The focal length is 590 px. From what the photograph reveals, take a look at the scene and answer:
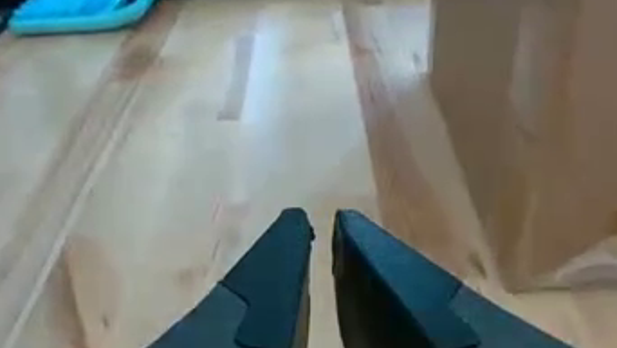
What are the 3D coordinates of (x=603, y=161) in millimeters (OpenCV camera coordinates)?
(120, -5, 242)

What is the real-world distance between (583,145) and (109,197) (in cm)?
27.4

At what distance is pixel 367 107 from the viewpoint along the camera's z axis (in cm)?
45.7

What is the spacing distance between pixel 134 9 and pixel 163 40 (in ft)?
0.210

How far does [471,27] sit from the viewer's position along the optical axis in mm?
338

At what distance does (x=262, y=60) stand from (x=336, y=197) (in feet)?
0.749

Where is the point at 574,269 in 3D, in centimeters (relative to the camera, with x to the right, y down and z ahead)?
(12.1, 4.3, 27.4)

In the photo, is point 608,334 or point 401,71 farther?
point 401,71

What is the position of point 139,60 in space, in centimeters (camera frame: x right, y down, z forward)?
(-16.6, -11.2, 56.1)

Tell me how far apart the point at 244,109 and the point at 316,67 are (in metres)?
0.093

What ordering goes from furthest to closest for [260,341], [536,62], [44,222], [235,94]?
[235,94] > [44,222] > [536,62] > [260,341]

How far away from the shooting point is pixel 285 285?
7.5cm

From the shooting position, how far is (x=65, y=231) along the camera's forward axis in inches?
13.50

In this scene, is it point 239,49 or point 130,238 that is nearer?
point 130,238

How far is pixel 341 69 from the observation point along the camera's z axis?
0.521 meters

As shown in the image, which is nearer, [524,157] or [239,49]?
[524,157]

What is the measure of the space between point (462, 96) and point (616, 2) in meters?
0.170

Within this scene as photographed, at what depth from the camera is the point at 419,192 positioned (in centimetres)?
36.5

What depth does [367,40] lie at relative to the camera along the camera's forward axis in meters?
0.577

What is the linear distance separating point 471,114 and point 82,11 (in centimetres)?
47.3

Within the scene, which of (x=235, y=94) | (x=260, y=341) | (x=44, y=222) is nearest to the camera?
(x=260, y=341)

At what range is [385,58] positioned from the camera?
21.12 inches

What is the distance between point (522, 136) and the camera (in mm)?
268
